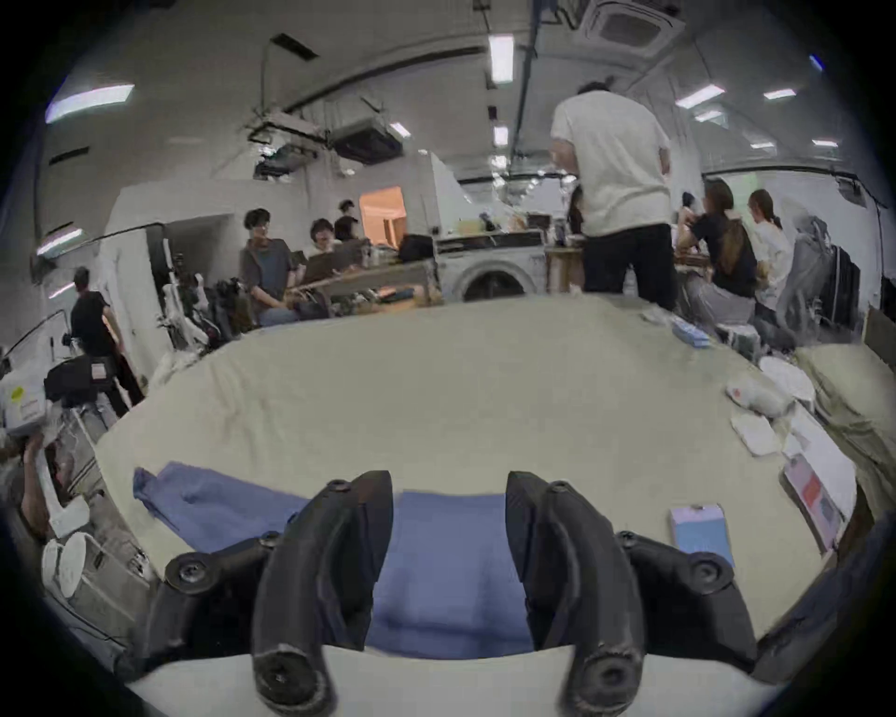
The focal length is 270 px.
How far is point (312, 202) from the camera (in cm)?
507.5
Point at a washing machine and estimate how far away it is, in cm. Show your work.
Position in the image: (496, 265)
Endpoints: (436, 271), (545, 260)
Size in the image = sqrt((545 - 436)^2 + (271 - 260)^2) = 110 px
Physical size: about 59.1 cm
Distance = focal length * physical size / size in the image = 270 * 59.1 / 110 = 145.1 cm
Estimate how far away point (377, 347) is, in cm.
73.5
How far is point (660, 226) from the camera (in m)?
0.78
